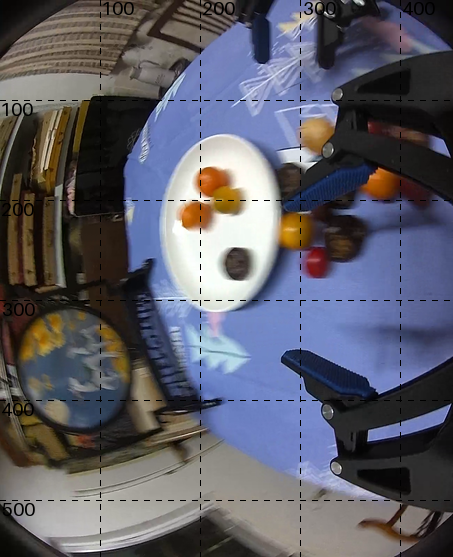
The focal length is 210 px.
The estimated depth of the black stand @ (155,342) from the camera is 48.4 cm.
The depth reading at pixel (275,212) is 20.0 cm.
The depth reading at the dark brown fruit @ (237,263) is 25.8 cm.
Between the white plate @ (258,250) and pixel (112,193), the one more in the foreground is the white plate @ (258,250).
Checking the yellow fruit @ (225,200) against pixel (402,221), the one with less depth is pixel (402,221).
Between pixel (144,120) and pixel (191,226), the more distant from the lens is pixel (144,120).
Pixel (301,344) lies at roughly 23.7 cm from the camera.
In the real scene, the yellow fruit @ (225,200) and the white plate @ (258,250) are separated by 7.3 cm, point to point.
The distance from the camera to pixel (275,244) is 20.9 cm.
